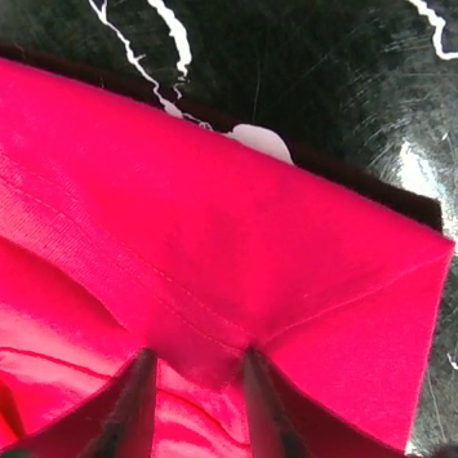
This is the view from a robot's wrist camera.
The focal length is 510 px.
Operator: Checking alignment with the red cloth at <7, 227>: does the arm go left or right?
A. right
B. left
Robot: B
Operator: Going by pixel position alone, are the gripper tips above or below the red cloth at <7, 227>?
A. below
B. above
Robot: A
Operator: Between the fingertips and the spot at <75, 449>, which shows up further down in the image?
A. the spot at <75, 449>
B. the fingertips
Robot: A
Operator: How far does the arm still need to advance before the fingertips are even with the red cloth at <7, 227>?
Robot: 15 mm.
